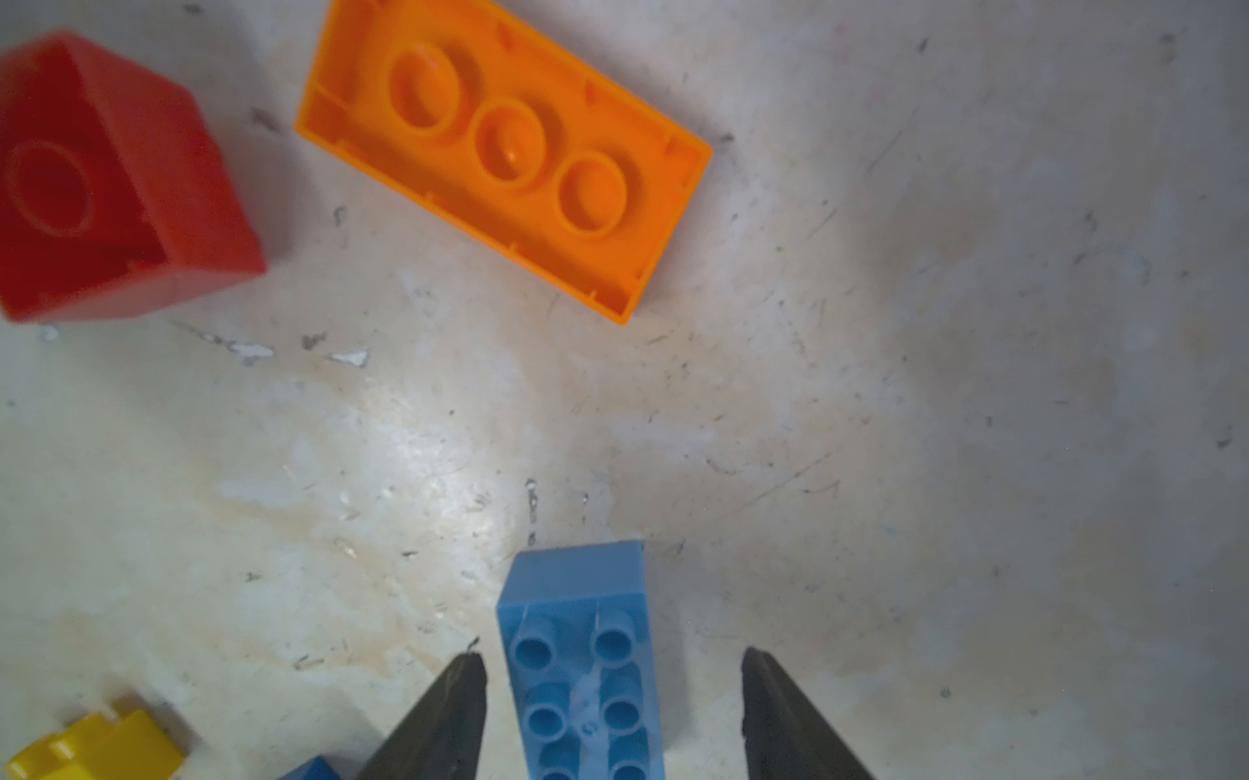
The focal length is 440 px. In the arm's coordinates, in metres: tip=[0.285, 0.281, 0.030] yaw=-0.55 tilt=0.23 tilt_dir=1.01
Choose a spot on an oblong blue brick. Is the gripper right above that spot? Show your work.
Oblong blue brick: pixel (580, 662)
Going straight down, the gripper lands at: (618, 663)
Error right in the image ~ -0.008 m
Error up in the image ~ 0.002 m
Image right, in the arm's axes = (cos(yaw), sin(yaw)) = (cos(-0.55), sin(-0.55)) = (0.853, -0.523)
Image up, in the arm's axes = (-sin(yaw), cos(yaw)) = (0.523, 0.853)
Move = error right * image right + error up * image up = -0.008 * (0.853, -0.523) + 0.002 * (0.523, 0.853) = (-0.006, 0.006) m
New position = tip + move = (0.285, 0.281) + (-0.006, 0.006) = (0.279, 0.287) m
Distance to move = sqrt((-0.006)**2 + 0.006**2) = 0.008 m
Lined up (within 0.02 m)? 0.008 < 0.02, so yes
